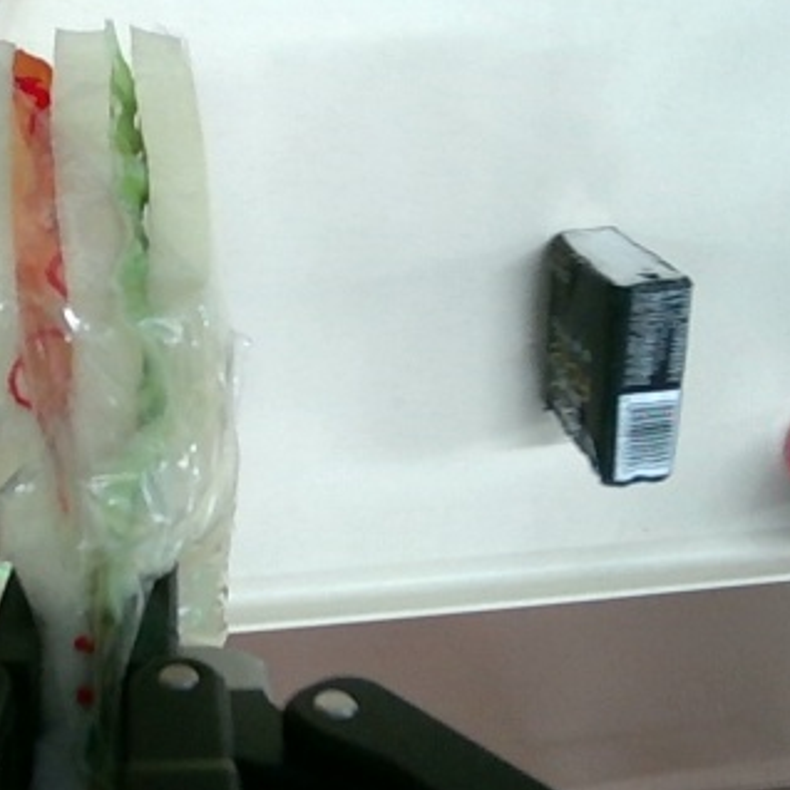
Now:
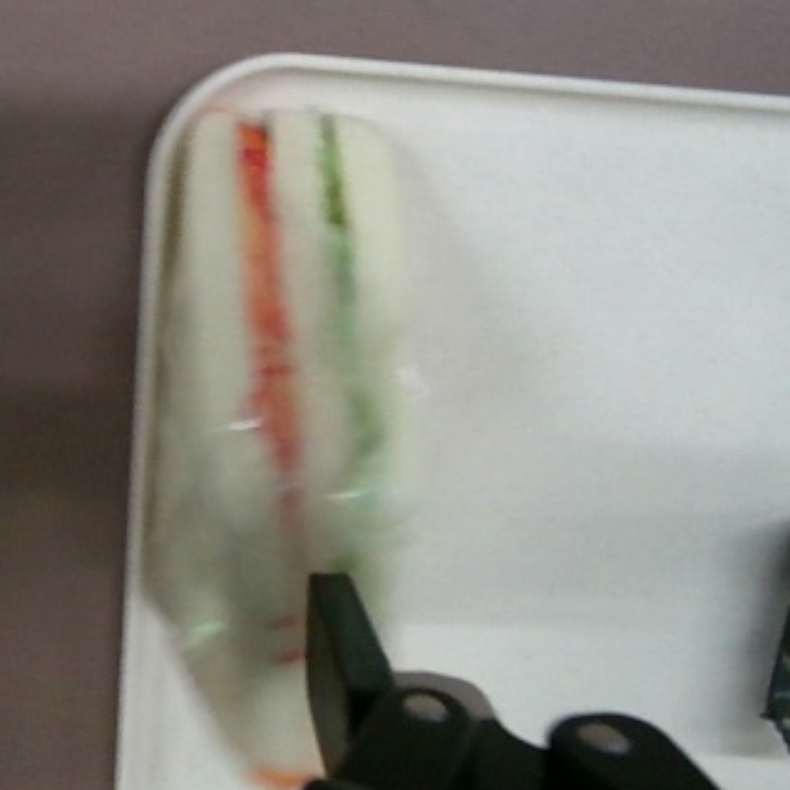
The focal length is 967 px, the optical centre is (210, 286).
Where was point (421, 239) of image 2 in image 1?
[211, 71]
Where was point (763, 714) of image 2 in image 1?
[545, 407]
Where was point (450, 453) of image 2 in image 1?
[269, 242]
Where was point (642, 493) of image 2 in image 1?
[422, 248]
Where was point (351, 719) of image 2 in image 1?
on the gripper
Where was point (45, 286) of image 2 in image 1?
out of view
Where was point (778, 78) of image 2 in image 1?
out of view
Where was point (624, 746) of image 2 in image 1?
on the gripper
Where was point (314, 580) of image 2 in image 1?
on the gripper
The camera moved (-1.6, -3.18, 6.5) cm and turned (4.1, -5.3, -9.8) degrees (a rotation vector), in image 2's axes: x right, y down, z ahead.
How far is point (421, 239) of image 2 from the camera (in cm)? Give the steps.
Same point in image 1: (211, 71)
Lens distortion: small
Corrected for the turn = (211, 71) rotated by (-4.1, 5.3, 9.8) degrees = (330, 152)
Parallax in x = 330 - 421 = -91 px
Pixels from centre = 330 - 210 = 120 px
Depth = (focal length * move right - pixels from centre * move ahead) / parallax = (967 * (-1.6) - 120 * 6.5) / (-91) = (-1547.2 - 780) / (-91) = -2327.2 / (-91) = 25.6 cm
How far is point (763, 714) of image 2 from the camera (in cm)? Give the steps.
Same point in image 1: (545, 407)
Lens distortion: small
Corrected for the turn = (545, 407) rotated by (-4.1, 5.3, 9.8) degrees = (621, 550)
Parallax in y = 550 - 714 = -164 px
Pixels from centre = 550 - 286 = 264 px
Depth = (focal length * move down - pixels from centre * move ahead) / parallax = (967 * (-3.18) - 264 * 6.5) / (-164) = (-3075.06 - 1716) / (-164) = -4791.06 / (-164) = 29.2 cm
